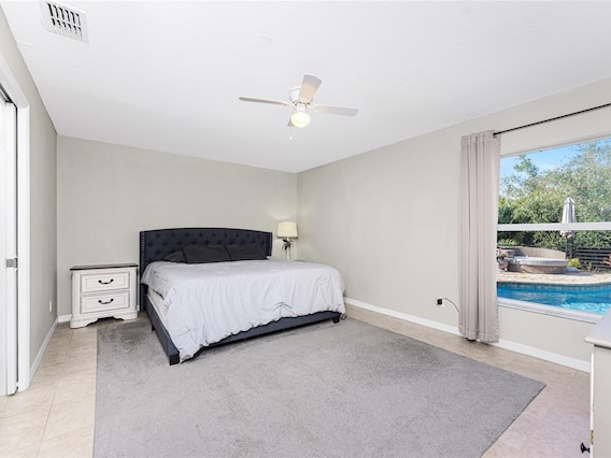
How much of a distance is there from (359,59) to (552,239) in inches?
98.1

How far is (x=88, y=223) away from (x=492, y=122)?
5.08m

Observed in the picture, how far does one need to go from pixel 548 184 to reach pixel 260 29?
2.94 meters

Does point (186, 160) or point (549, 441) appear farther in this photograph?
point (186, 160)

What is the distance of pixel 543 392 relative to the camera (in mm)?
2188

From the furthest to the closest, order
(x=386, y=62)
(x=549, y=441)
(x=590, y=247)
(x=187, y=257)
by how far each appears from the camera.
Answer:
(x=187, y=257) → (x=590, y=247) → (x=386, y=62) → (x=549, y=441)

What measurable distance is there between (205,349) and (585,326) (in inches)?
134

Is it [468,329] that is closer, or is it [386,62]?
[386,62]

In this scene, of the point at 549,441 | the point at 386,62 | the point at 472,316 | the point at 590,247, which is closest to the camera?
the point at 549,441

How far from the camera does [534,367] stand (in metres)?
2.61

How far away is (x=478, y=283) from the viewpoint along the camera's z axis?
3.16 m

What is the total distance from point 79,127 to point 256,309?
9.96 feet

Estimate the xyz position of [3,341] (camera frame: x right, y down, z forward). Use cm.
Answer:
(-207, 77, 216)

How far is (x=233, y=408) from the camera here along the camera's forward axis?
2.02 meters

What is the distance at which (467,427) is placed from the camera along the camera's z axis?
181cm

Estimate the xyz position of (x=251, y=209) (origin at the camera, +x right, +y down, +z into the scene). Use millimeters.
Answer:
(-989, -363, 5628)

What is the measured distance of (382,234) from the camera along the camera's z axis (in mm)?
4361

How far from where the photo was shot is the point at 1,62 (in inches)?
68.7

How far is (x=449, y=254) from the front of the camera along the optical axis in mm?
3534

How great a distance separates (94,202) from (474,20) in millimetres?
4659

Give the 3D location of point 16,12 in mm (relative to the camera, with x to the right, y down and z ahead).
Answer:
(-1653, -1241, 1799)

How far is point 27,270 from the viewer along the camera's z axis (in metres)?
2.28

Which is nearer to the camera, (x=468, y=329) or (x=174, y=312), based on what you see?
(x=174, y=312)
